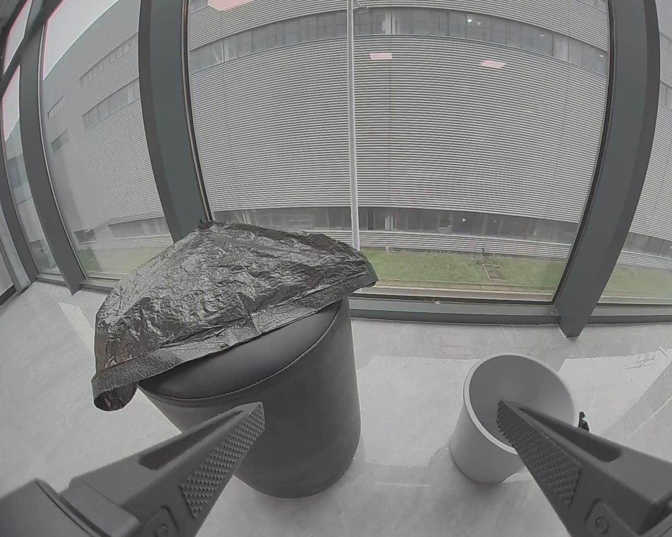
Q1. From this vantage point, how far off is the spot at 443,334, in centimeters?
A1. 78.3 cm

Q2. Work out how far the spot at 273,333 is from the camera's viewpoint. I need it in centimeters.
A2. 24.9 cm

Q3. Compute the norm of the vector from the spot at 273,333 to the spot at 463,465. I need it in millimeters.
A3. 498 mm

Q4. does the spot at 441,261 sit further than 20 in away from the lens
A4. yes

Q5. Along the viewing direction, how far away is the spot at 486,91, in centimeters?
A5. 53.2 cm

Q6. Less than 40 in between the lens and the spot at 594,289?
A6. yes

